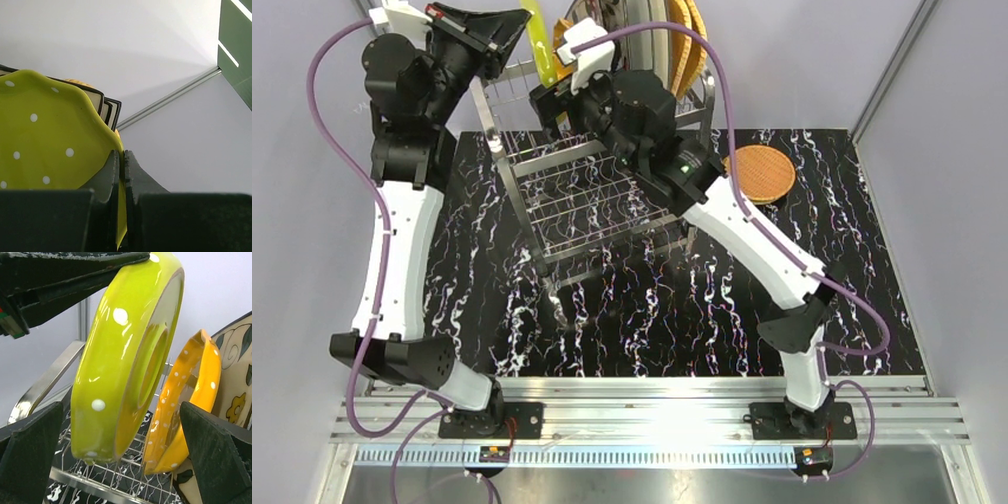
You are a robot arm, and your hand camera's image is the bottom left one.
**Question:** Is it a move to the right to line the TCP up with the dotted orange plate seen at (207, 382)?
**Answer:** Yes.

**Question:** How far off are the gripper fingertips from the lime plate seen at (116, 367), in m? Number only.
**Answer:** 0.050

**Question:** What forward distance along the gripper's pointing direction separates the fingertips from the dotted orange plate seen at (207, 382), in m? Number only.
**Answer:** 0.037

